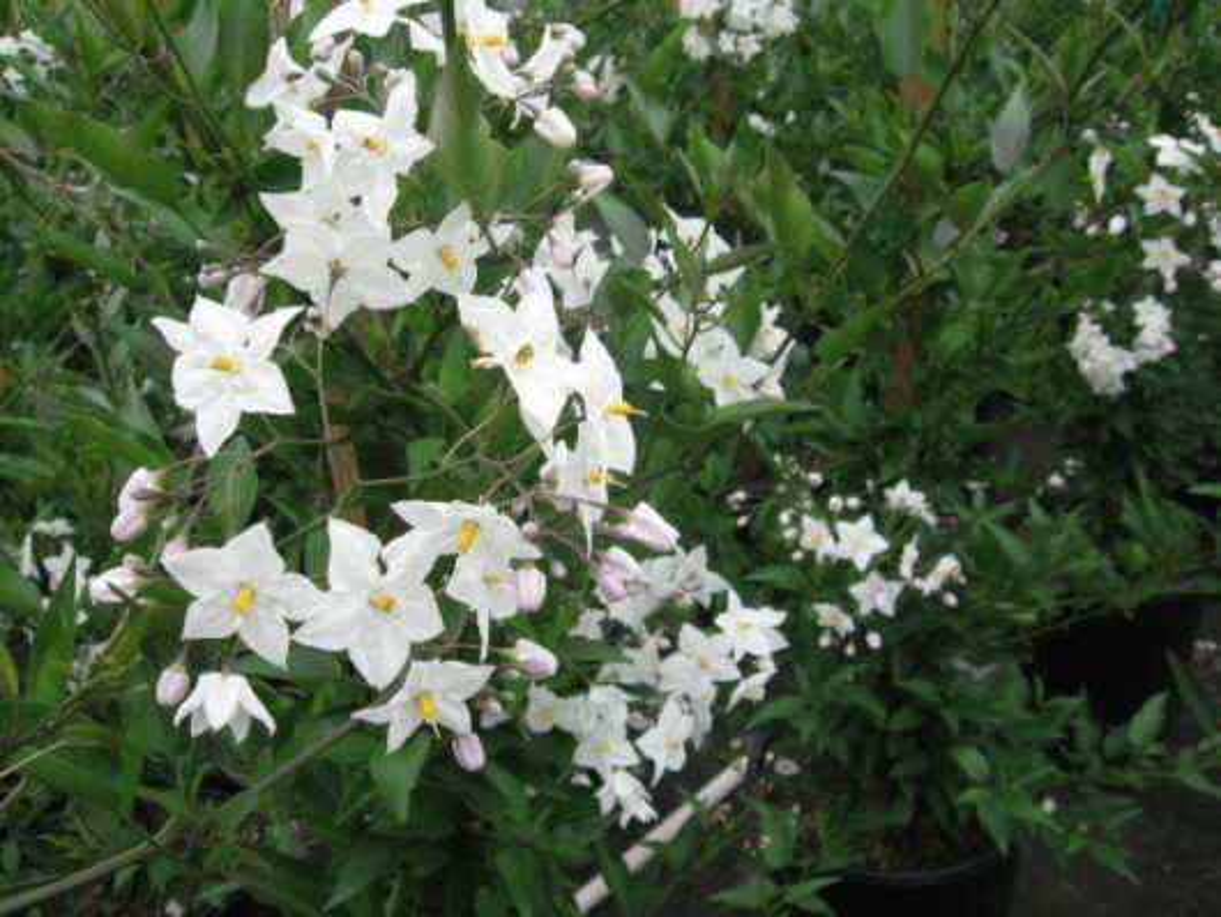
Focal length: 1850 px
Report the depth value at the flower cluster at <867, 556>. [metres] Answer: 1.282 metres.
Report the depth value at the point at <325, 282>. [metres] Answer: 0.797 metres.
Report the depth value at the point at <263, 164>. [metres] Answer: 0.879 metres.
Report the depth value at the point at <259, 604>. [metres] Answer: 0.795 metres.
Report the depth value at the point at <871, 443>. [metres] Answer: 1.421 metres.
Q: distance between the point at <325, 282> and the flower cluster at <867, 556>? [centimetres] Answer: 58.9 centimetres.
